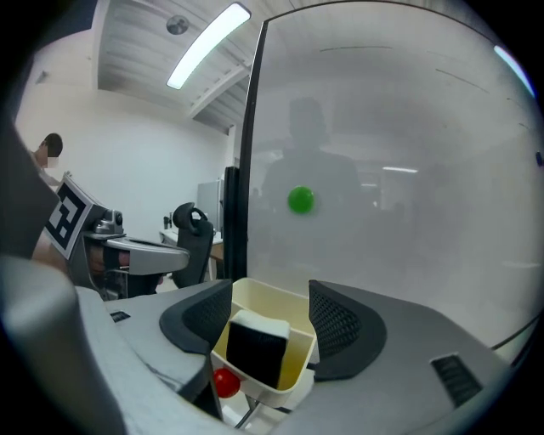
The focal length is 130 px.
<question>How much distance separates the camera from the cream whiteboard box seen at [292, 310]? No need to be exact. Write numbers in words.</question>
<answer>fifteen centimetres</answer>
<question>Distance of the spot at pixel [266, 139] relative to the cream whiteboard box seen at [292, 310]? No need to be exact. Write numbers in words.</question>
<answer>twenty-four centimetres</answer>
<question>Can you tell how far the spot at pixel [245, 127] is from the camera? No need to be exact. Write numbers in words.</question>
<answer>eighteen centimetres</answer>
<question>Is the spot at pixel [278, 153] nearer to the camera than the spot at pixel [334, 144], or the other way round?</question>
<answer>the spot at pixel [334, 144]</answer>
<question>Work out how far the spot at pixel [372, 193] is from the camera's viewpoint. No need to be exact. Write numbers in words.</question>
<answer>eleven centimetres</answer>
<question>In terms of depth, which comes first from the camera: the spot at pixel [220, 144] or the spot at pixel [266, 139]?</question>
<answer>the spot at pixel [266, 139]</answer>
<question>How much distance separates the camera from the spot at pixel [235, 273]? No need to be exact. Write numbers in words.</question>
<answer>nineteen centimetres</answer>
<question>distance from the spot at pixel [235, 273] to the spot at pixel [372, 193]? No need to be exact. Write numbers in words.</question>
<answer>twenty-one centimetres</answer>
